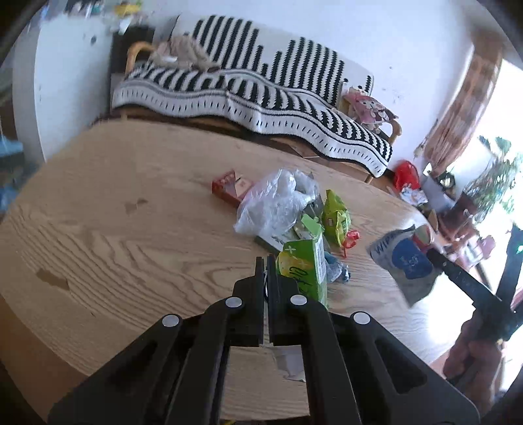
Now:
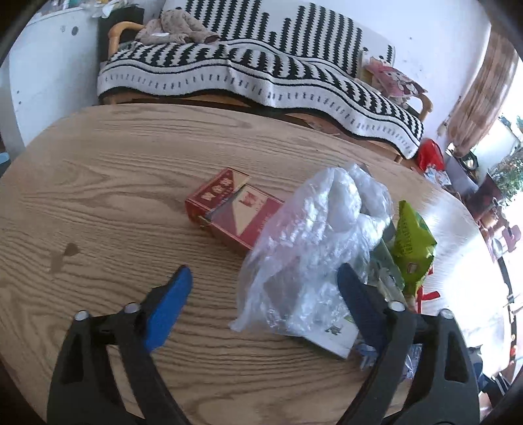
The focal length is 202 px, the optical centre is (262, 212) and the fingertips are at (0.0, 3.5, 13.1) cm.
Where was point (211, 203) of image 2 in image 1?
[225, 183]
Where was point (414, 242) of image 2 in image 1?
[331, 209]
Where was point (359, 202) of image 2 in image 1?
[294, 185]
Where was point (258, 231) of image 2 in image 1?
[246, 194]
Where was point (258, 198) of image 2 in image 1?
[247, 183]
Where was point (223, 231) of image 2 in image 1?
[231, 195]
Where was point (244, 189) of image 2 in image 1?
[240, 179]
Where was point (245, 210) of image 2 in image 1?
[240, 188]
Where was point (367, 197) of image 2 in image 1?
[305, 187]
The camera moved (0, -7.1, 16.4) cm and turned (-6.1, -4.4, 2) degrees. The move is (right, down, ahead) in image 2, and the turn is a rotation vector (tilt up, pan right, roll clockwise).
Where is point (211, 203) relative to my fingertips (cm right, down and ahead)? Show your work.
Same point in image 1: (225, 183)
Lens distortion: small
With the camera's turn undone = (225, 183) rotated by (6.1, 4.4, -2) degrees = (239, 162)
Disparity in y = 162 - 203 = -41 px
Pixels from centre = 162 - 212 = -50 px
Depth = (focal length * move down - pixels from centre * move ahead) / disparity = (202 * (-7.1) - (-50) * 16.4) / (-41) = (-1434.2 - (-820)) / (-41) = -614.2 / (-41) = 15.0 cm
Right of the camera = (x - centre x) * depth / focal length = (211 - 262) * 15.0 / 202 = -3.8 cm
Down from the camera = (y - centre y) * depth / focal length = (203 - 212) * 15.0 / 202 = -0.7 cm
From the fingertips = (right, down, depth) - fingertips = (-3.8, -0.7, 15.0) - (0.0, 3.5, 13.1) = (-3.8, -4.2, 1.9) cm
Would the fingertips close on that exact spot? no
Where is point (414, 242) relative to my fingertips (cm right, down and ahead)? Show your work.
Same point in image 1: (331, 209)
Lens distortion: too large to triangulate
Estimated depth ≈ 14.0 cm
Right of the camera ≈ 13.5 cm
Down from the camera ≈ 2.7 cm
From the fingertips = (right, down, depth) - fingertips = (13.5, 2.7, 14.0) - (0.0, 3.5, 13.1) = (13.5, -0.8, 0.9) cm
Would the fingertips close on that exact spot? no
